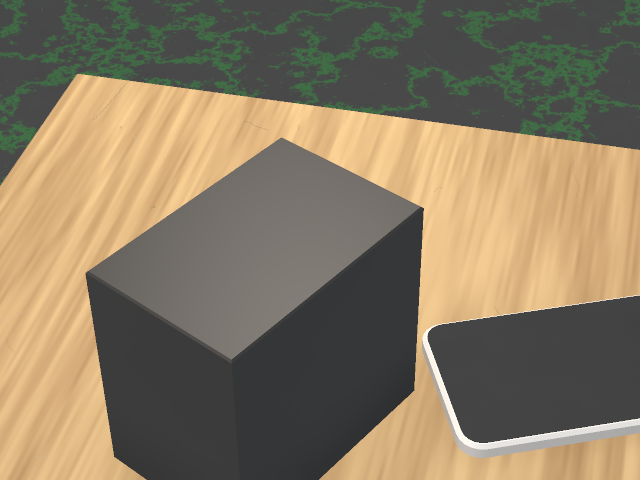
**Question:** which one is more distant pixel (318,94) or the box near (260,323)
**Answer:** pixel (318,94)

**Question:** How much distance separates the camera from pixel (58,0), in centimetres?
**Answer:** 218.5

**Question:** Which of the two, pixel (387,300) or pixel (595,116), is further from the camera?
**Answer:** pixel (595,116)

